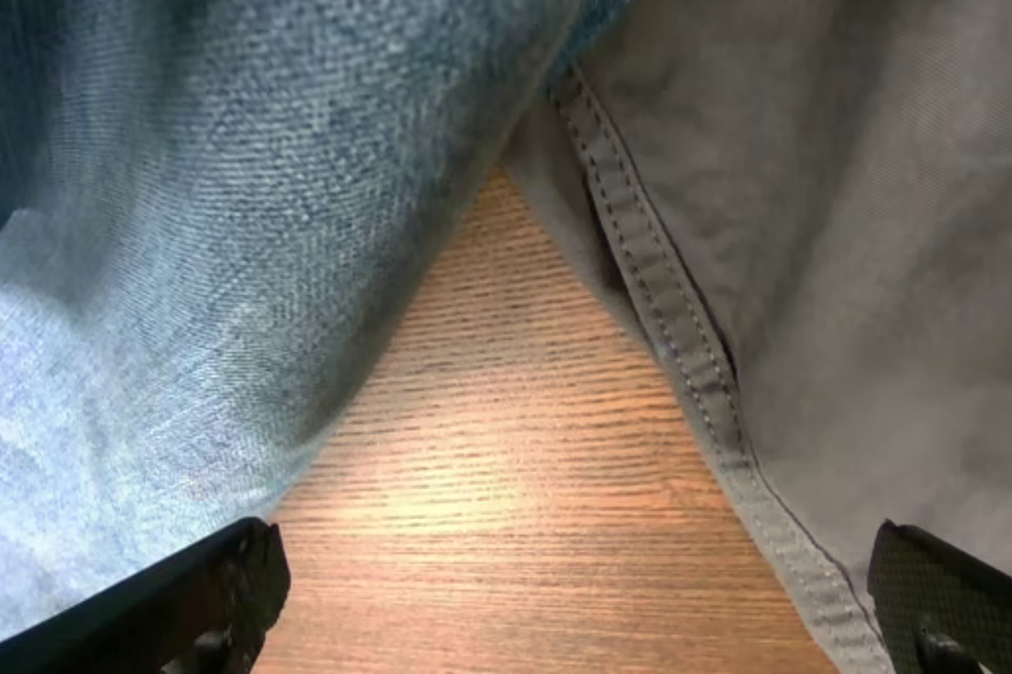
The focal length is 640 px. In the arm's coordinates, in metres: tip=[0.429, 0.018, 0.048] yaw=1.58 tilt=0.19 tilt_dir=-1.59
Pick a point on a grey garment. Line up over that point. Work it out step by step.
Grey garment: pixel (938, 224)
Where the gripper would land: (625, 369)
Gap right in the image ≈ 0.052 m
Gap up in the image ≈ 0.043 m
Image right, in the arm's axes = (cos(yaw), sin(yaw)) = (cos(1.58), sin(1.58)) = (-0.009, 1.000)
Image up, in the arm's axes = (-sin(yaw), cos(yaw)) = (-1.000, -0.009)
Move = gap right × image right + gap up × image up = 0.052 × (-0.009, 1.000) + 0.043 × (-1.000, -0.009) = (-0.043, 0.052) m
New position = tip + move = (0.429, 0.018) + (-0.043, 0.052) = (0.386, 0.070) m
Distance to move = √((-0.043)² + 0.052²) = 0.067 m
Lined up before moving (within 0.02 m)? 0.067 ≥ 0.02, so no
